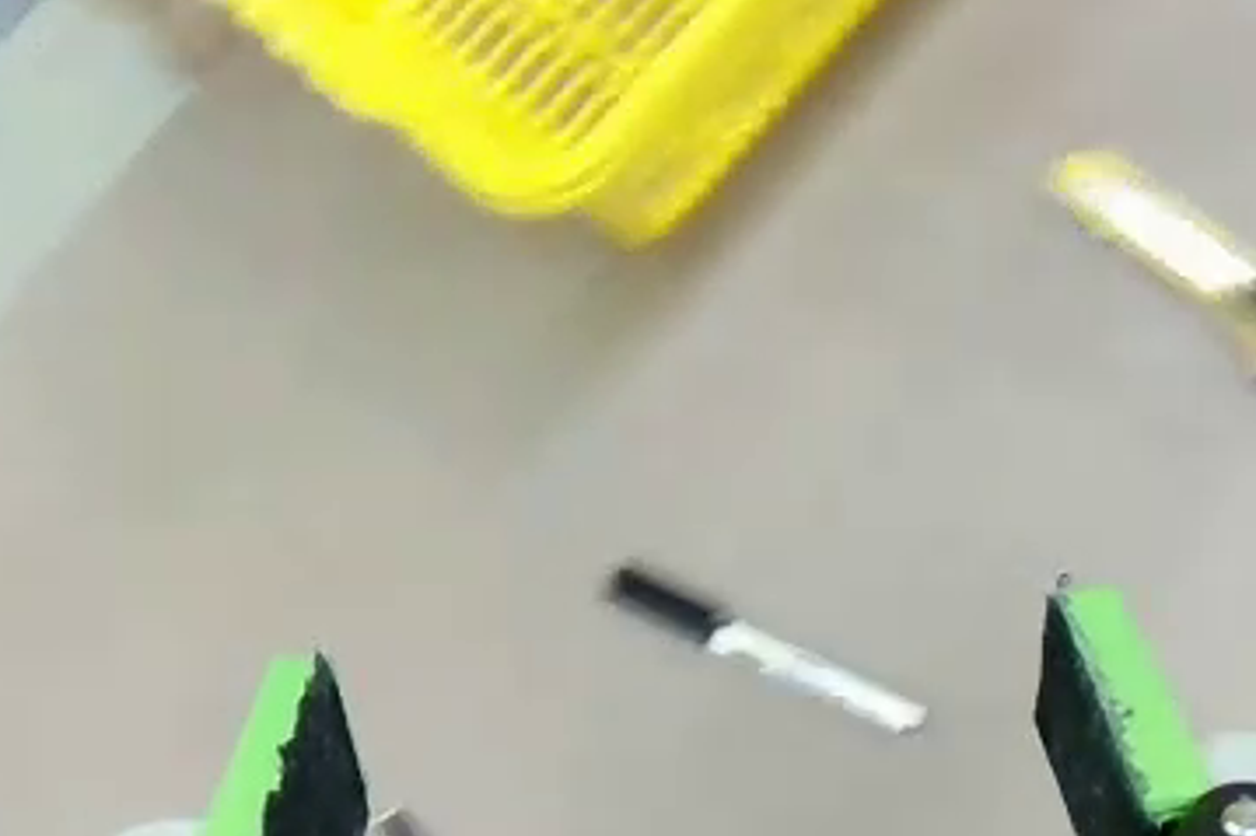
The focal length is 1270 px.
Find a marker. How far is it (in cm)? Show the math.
Location: (638, 589)
Edge pixels: (611, 577), (915, 728)
Size in pixels = sqrt((915 - 611)**2 + (728 - 577)**2) = 339 px
Actual size ~ 13.8 cm
Depth = focal length * actual size / size in pixels = 1270 * 13.8 / 339 = 51.7 cm
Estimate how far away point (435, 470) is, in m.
0.54
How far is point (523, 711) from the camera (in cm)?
50.3
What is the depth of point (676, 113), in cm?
39.0
